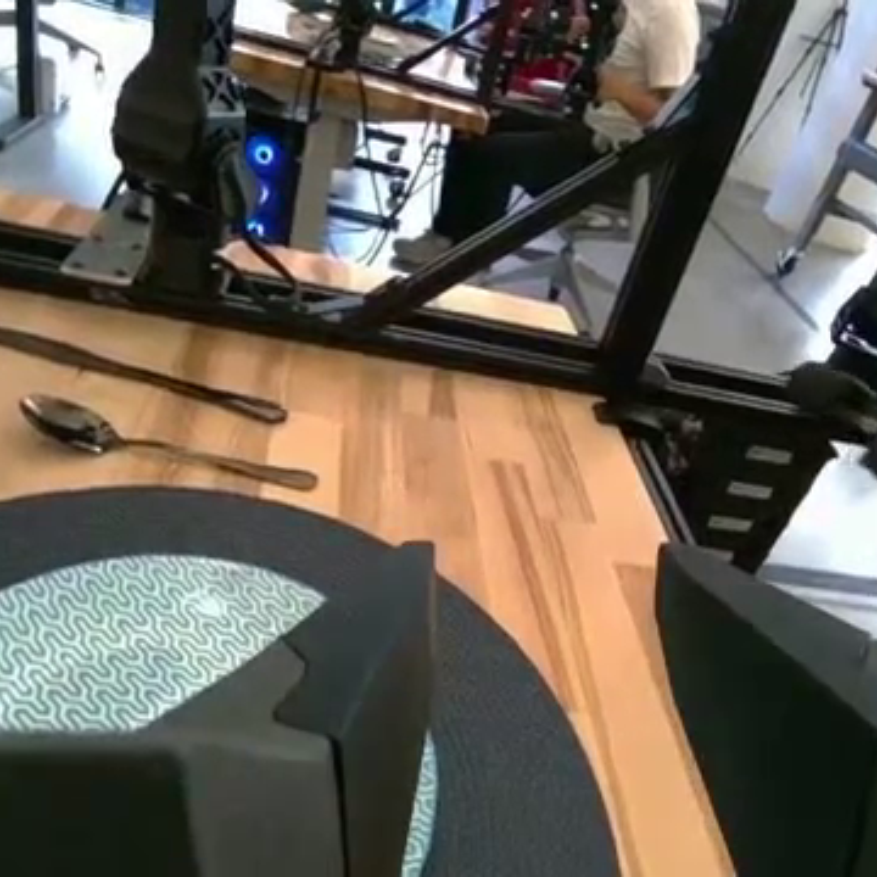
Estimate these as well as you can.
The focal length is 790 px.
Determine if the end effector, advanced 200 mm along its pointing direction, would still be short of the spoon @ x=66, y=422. Yes.
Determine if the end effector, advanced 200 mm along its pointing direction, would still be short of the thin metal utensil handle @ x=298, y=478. Yes.
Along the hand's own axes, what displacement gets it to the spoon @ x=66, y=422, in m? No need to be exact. 0.26 m left / 0.09 m down / 0.34 m forward.
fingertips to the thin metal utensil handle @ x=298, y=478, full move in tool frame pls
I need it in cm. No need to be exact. 13 cm left / 13 cm down / 36 cm forward.
